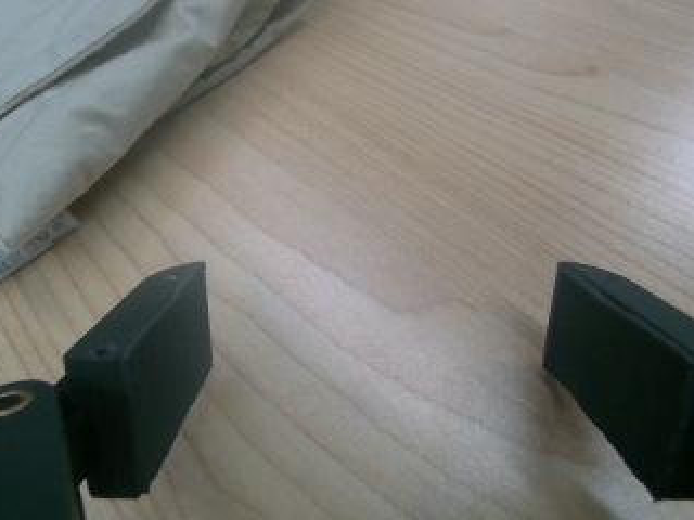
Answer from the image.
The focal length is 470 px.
Please verify whether the lens is less than 0.29 metres from the cloth at <20, 98>. Format: JSON Answer: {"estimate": true}
Give me the range from the camera to the spot at pixel <263, 165>. Answer in m. Format: JSON Answer: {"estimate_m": 0.138}
Find which of the spot at pixel <419, 263> and the spot at pixel <660, 37> lies farther from the camera. Format: JSON Answer: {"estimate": "spot at pixel <660, 37>"}
distance camera the spot at pixel <313, 146>
Answer in m. Format: JSON Answer: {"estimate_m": 0.141}
Depth to the spot at pixel <441, 371>, please. Answer in m. Format: JSON Answer: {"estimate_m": 0.105}
From where this photo was taken, how far away is the spot at pixel <350, 76> in m? Format: JSON Answer: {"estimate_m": 0.157}
At what distance from the camera does the spot at pixel <139, 172> appear in m? Format: JSON Answer: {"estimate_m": 0.140}
